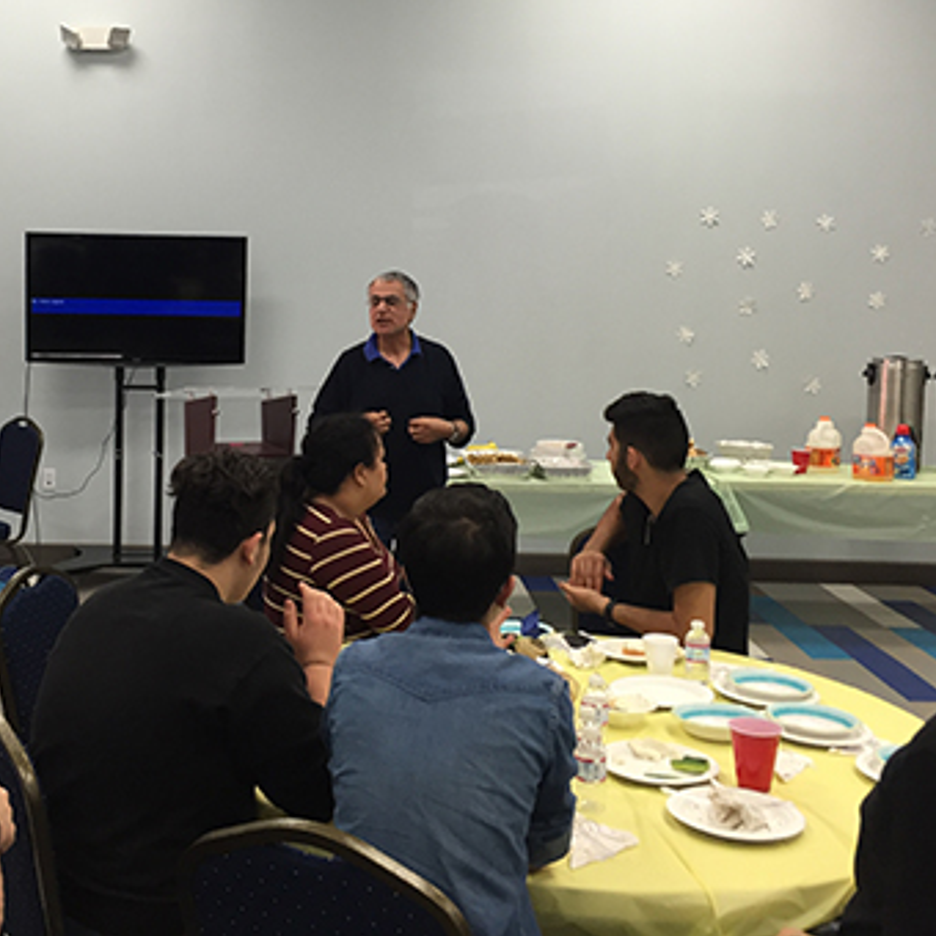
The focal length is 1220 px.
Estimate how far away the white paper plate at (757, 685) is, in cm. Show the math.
Edges: (712, 682), (814, 691)
Real size ≈ 21.2 cm
Apparent size = sqrt((814 - 712)^2 + (691 - 682)^2) = 102 px
Distance from the camera = focal length * real size / apparent size = 1220 * 21.2 / 102 = 253.6 cm
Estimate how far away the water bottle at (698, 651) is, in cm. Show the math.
Edges: (695, 619), (699, 681)
Real size ≈ 13.2 cm
Apparent size = sqrt((699 - 695)^2 + (681 - 619)^2) = 62 px
Distance from the camera = focal length * real size / apparent size = 1220 * 13.2 / 62 = 259.7 cm
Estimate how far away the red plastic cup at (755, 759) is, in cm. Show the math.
Edges: (755, 716), (755, 791)
Real size ≈ 12.3 cm
Apparent size = 791 - 716 = 75 px
Distance from the camera = focal length * real size / apparent size = 1220 * 12.3 / 75 = 200.1 cm
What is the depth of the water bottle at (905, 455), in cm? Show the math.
Edges: (903, 423), (905, 479)
Real size ≈ 25.9 cm
Apparent size = sqrt((905 - 903)^2 + (479 - 423)^2) = 56 px
Distance from the camera = focal length * real size / apparent size = 1220 * 25.9 / 56 = 564.2 cm
